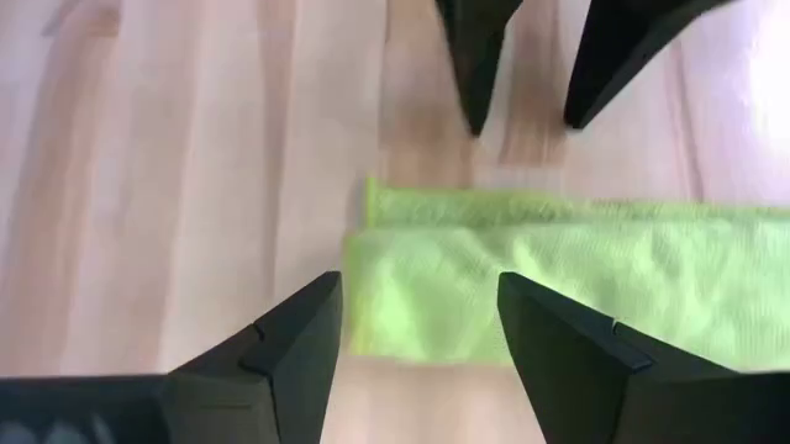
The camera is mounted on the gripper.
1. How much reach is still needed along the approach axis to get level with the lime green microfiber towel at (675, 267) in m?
0.051
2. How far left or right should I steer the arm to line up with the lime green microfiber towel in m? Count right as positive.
0.105
